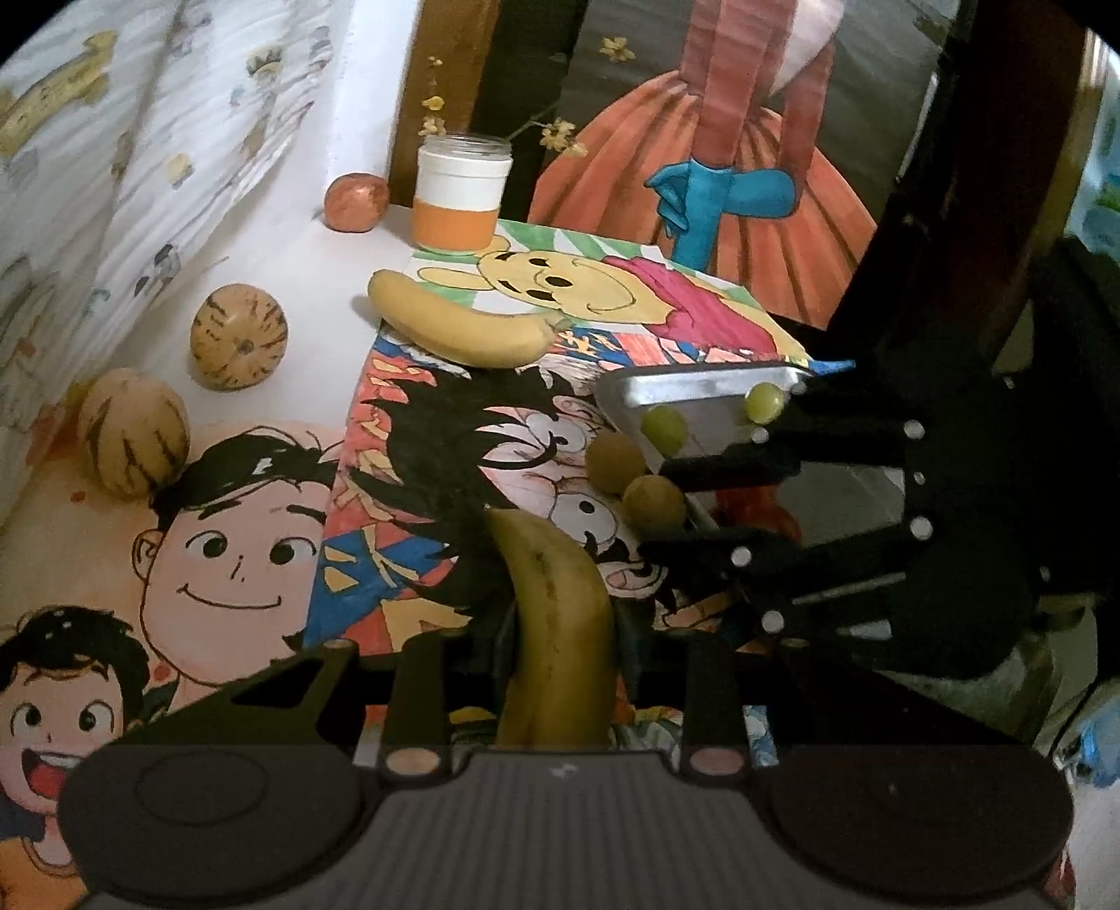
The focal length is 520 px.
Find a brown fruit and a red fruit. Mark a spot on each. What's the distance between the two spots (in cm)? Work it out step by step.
Brown fruit: at (654, 501), depth ≈ 20.7 cm
Red fruit: at (355, 201), depth ≈ 39.6 cm
Gap in the image plane ≈ 34.9 cm
Depth gap = 39.6 − 20.7 = 18.9 cm
Total distance = √(gap in the image plane² + depth gap²) = √(34.9² + 18.9²) = 39.7 cm
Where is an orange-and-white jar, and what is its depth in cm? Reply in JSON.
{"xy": [461, 192], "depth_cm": 38.5}
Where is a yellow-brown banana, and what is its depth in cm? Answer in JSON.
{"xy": [552, 601], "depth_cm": 14.6}
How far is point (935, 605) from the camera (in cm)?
11.8
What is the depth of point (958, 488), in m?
0.13
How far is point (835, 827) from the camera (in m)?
0.04
